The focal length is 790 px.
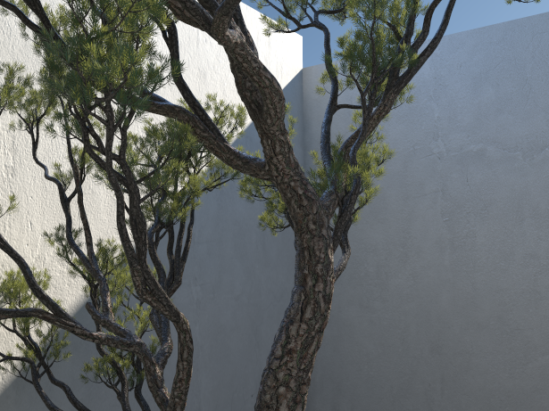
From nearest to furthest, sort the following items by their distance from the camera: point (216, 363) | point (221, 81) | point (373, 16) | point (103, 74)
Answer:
point (103, 74), point (373, 16), point (216, 363), point (221, 81)

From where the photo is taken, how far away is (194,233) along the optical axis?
482cm

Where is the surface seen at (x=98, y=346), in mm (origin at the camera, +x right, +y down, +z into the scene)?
(-711, 569, 3128)

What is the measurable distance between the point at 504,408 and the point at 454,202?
137 cm

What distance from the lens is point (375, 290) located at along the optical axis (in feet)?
18.2

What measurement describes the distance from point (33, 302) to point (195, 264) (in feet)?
4.75

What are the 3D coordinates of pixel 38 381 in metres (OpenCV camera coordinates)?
(-0.98, 0.73, 3.20)

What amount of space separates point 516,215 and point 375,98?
8.50 ft

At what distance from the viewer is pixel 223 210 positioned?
16.7 feet

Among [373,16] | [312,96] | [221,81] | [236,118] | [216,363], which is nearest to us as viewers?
[373,16]

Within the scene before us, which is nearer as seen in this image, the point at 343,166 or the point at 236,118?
the point at 343,166

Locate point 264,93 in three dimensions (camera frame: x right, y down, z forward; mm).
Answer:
(-31, -335, 2405)

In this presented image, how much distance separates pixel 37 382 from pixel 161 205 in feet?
2.92

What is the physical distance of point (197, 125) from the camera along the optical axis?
106 inches

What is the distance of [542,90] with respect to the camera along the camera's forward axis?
5116mm

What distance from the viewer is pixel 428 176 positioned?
546cm

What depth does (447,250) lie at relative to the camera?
17.4 feet

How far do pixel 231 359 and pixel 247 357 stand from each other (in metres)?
0.18

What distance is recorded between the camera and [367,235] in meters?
5.65

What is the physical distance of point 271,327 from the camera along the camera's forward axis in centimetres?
544

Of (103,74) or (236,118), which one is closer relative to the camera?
(103,74)

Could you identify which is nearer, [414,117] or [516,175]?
[516,175]

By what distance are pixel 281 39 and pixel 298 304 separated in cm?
376
